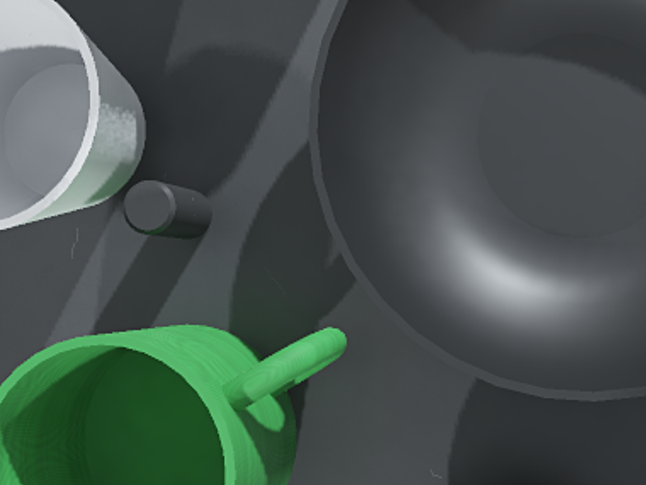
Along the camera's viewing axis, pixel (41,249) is 463 mm out.
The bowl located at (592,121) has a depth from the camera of 420 mm.
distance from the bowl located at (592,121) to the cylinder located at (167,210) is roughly 153 mm
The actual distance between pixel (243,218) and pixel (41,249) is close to 80 mm.
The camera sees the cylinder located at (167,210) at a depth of 405 mm.
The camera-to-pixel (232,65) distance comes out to 450 mm.
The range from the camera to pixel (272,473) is 407 mm.
